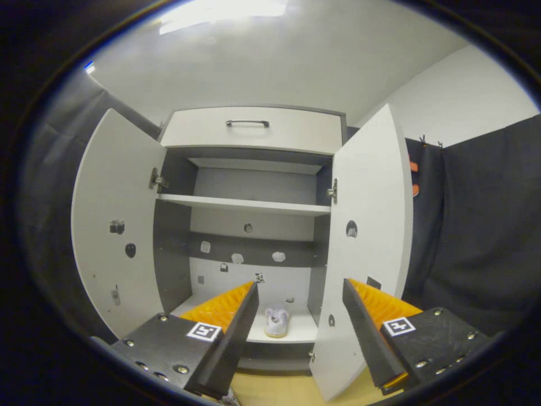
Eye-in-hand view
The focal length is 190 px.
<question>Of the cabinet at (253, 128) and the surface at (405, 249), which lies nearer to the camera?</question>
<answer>the surface at (405, 249)</answer>
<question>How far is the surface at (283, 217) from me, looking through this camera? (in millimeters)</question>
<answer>about 683 millimeters</answer>
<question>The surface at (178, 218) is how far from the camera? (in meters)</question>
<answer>about 0.580 meters</answer>
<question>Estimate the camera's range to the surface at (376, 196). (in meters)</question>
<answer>about 0.226 meters</answer>
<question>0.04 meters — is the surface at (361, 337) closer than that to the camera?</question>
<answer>no</answer>
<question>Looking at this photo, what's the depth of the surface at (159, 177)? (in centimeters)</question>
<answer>about 41.8 centimeters</answer>
